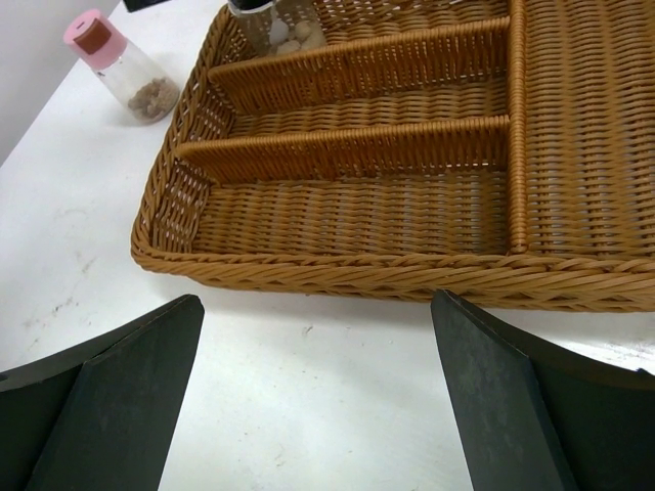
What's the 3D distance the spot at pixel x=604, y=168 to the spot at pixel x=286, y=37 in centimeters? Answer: 26.3
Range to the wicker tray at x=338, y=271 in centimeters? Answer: 23.0
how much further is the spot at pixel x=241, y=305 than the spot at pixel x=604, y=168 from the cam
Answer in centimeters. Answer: 6.8
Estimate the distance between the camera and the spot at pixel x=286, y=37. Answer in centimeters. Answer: 34.1
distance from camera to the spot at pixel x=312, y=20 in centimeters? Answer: 35.2
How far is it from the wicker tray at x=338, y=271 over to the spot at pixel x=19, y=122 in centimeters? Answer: 63.1
